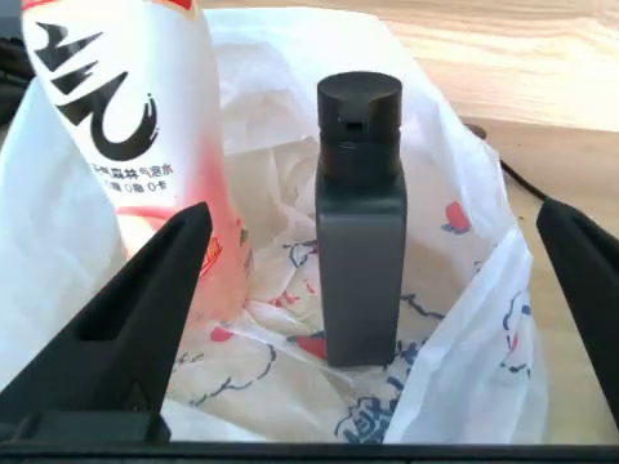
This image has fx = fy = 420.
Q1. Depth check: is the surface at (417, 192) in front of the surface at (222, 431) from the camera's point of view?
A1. no

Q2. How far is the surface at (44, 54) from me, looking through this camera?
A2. 5.3 in

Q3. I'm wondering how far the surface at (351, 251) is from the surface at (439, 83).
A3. 13.1 in

